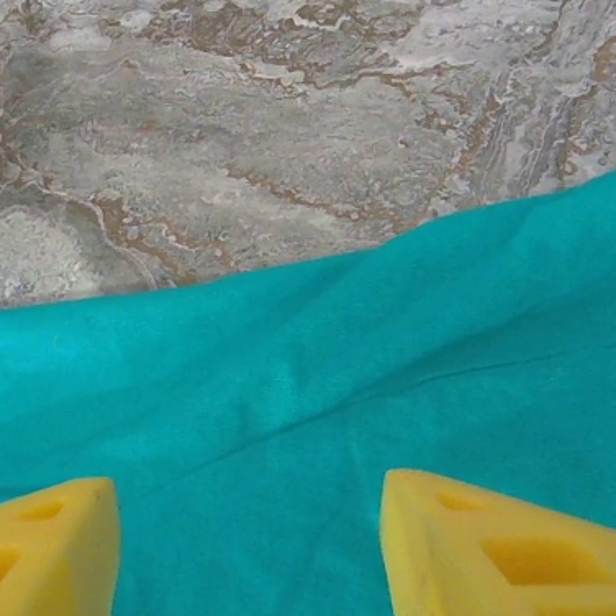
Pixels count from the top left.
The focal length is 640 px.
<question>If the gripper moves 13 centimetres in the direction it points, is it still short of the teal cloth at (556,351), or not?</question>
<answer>No</answer>
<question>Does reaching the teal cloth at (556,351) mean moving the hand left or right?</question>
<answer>Right</answer>
